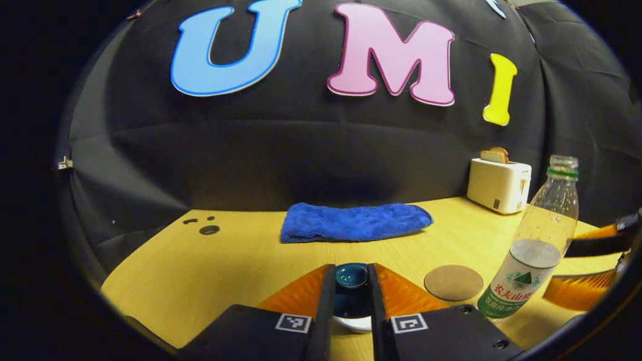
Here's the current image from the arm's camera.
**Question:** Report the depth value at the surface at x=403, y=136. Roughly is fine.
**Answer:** 45 centimeters

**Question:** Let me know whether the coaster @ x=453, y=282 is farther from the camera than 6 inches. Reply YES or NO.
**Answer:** YES

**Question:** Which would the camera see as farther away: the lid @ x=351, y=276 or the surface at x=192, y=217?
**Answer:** the surface at x=192, y=217

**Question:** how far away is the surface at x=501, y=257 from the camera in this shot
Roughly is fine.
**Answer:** 23 centimeters

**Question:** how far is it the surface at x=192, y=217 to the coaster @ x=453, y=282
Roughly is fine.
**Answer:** 63 centimeters

